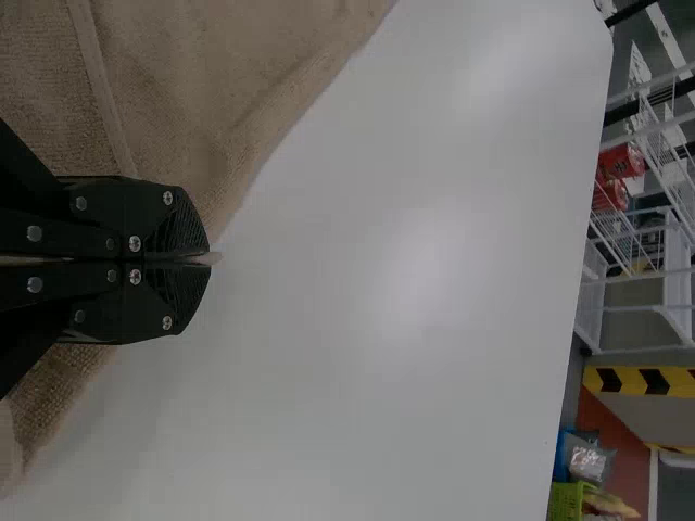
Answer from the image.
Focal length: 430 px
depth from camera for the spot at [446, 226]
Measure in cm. 40.3 centimetres
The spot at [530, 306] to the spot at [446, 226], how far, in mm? 144 millimetres
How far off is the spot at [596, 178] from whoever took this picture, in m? 1.511 metres
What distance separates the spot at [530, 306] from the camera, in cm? 45.9 centimetres
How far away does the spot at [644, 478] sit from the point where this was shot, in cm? 233.6 centimetres
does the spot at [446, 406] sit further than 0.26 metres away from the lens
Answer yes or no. yes
